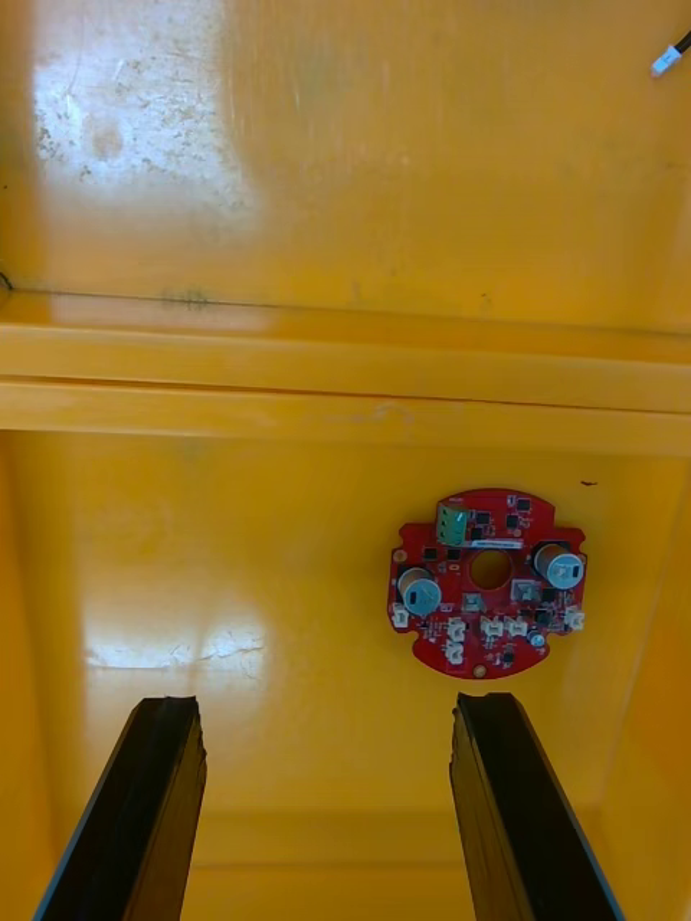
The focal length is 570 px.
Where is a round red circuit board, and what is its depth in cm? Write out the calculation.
Position in the image: (475, 586)
Opposite edges: (390, 579), (583, 589)
Size in pixels = √((583 - 390)² + (589 - 579)²) = 193 px
Physical size ≈ 9.0 cm
Depth = focal length × physical size / size in pixels = 570 × 9.0 / 193 = 26.6 cm
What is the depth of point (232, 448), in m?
0.24
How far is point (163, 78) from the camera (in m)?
0.20
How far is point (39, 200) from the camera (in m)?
0.21
